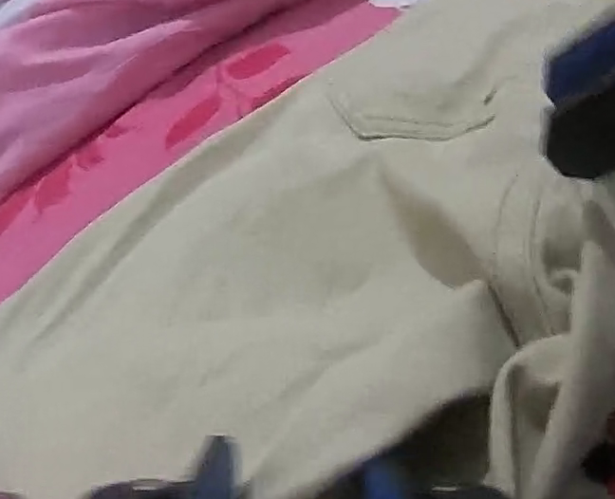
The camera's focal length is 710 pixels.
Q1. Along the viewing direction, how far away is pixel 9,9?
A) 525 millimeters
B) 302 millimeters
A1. A)

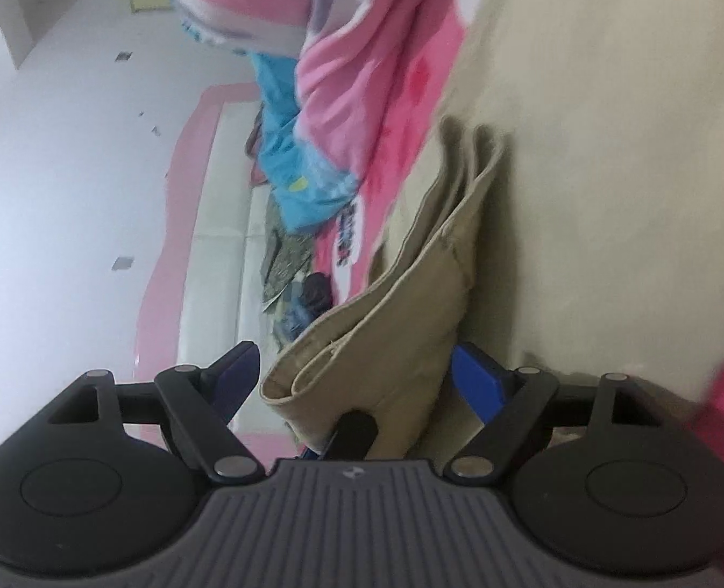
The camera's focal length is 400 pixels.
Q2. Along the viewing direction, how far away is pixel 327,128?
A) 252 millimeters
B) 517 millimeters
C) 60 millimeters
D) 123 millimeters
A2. B)

